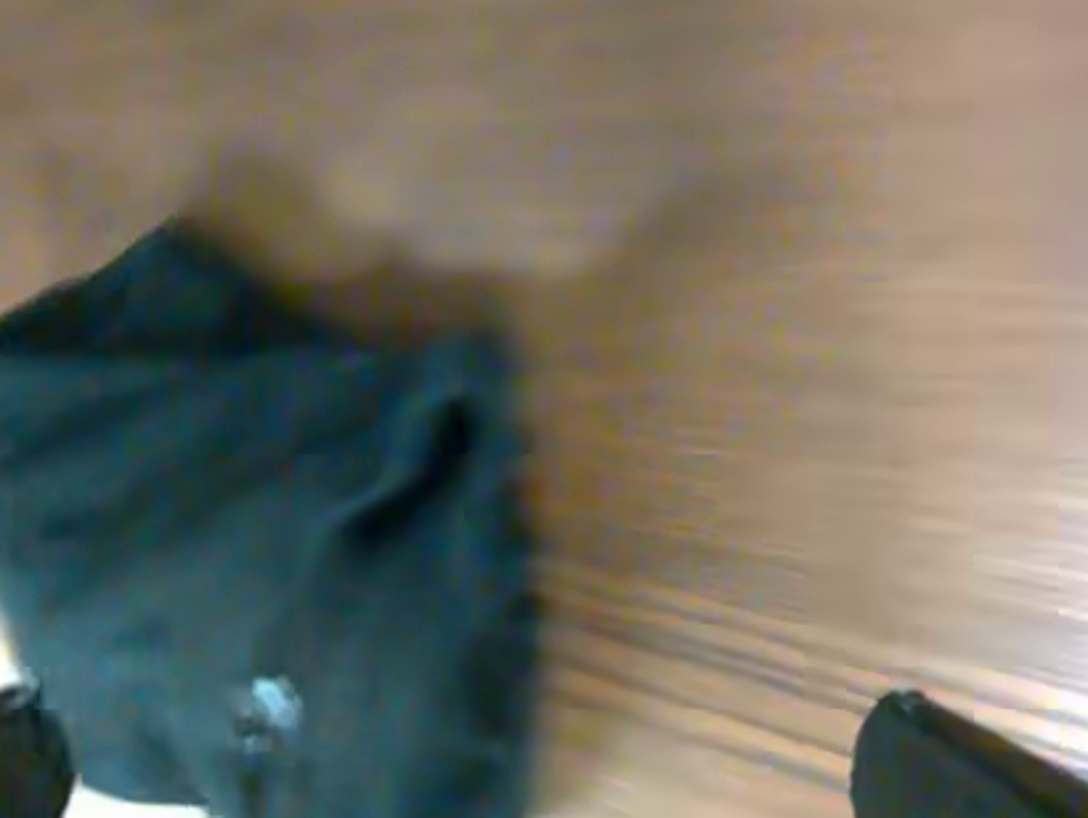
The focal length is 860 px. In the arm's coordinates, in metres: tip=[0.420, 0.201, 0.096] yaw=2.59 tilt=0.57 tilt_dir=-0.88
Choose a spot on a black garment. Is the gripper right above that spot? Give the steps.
Black garment: pixel (248, 524)
Where the gripper would land: (717, 479)
Gap right in the image ≈ -0.086 m
Gap up in the image ≈ -0.012 m
Image right, in the arm's axes = (cos(yaw), sin(yaw)) = (cos(2.59), sin(2.59)) = (-0.852, 0.524)
Image up, in the arm's axes = (-sin(yaw), cos(yaw)) = (-0.524, -0.852)
Move = gap right · image right + gap up · image up = -0.086 · (-0.852, 0.524) + (-0.012) · (-0.524, -0.852) = (0.080, -0.035) m
Target = tip + move = (0.420, 0.201) + (0.080, -0.035) = (0.500, 0.166) m
Distance to move = √(0.080² + (-0.035)²) = 0.087 m
Lined up (within 0.02 m)? 0.087 ≥ 0.02, so no
